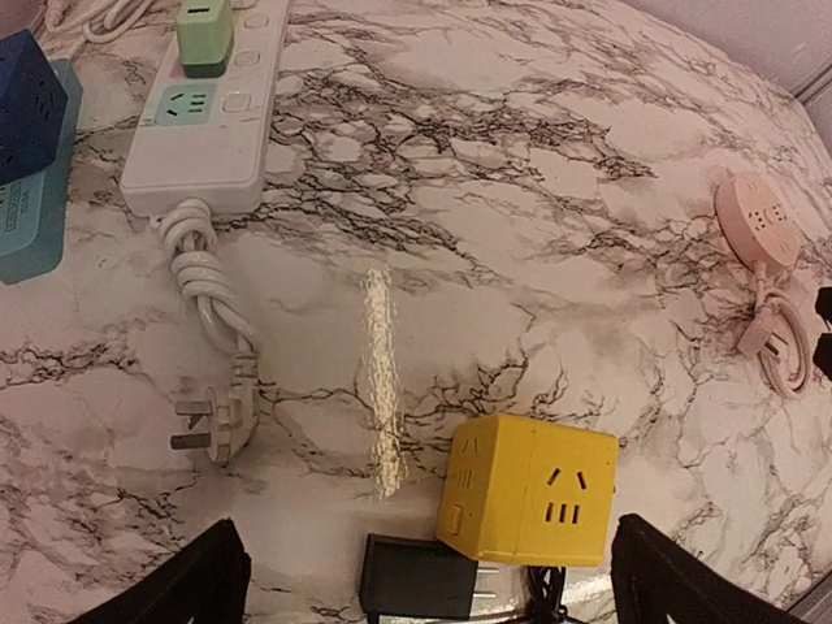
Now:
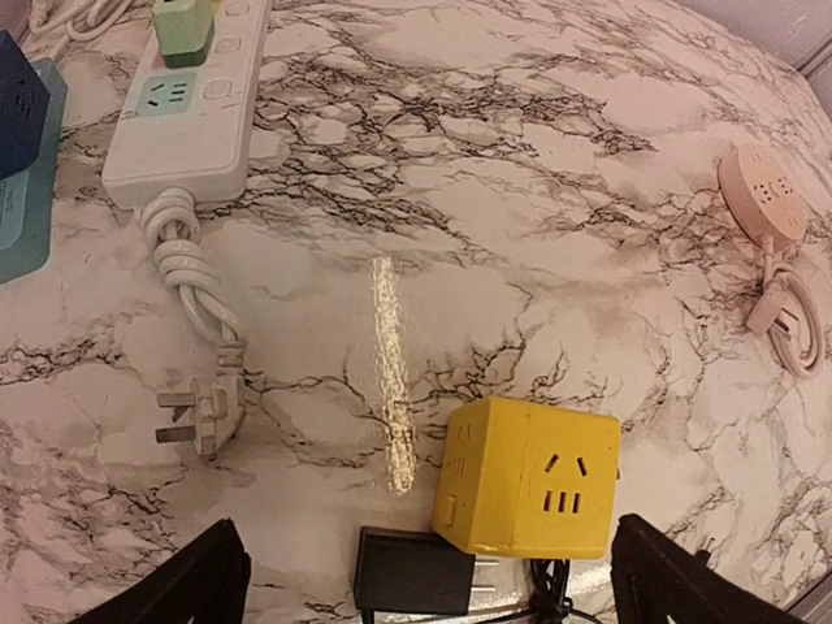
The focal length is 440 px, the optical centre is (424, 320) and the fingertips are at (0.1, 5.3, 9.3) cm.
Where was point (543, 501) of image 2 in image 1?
[545, 512]
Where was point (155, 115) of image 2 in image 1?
[174, 124]
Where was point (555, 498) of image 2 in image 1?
[556, 509]
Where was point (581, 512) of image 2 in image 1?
[580, 523]
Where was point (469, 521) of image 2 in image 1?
[477, 530]
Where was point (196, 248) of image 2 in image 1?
[214, 260]
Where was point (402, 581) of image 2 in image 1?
[408, 586]
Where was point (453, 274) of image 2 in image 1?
[460, 294]
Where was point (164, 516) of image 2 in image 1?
[174, 521]
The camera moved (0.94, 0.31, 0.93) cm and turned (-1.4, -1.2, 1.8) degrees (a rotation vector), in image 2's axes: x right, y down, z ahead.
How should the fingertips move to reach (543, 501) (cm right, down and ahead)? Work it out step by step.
Match in image 1: (545, 512)
Lens distortion: too large to triangulate
Estimated depth: about 14.8 cm
Right of the camera: about 4.4 cm
Down from the camera: about 6.6 cm
From the fingertips = (right, down, depth) - fingertips = (4.4, 6.6, 14.8) - (0.1, 5.3, 9.3) = (4.3, 1.3, 5.5) cm
Between the fingers? no
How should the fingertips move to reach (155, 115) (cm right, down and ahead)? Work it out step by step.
Match in image 1: (174, 124)
Lens distortion: too large to triangulate
Estimated depth: about 19.2 cm
Right of the camera: about -14.7 cm
Down from the camera: about -11.3 cm
From the fingertips = (right, down, depth) - fingertips = (-14.7, -11.3, 19.2) - (0.1, 5.3, 9.3) = (-14.8, -16.6, 9.9) cm
Between the fingers? no
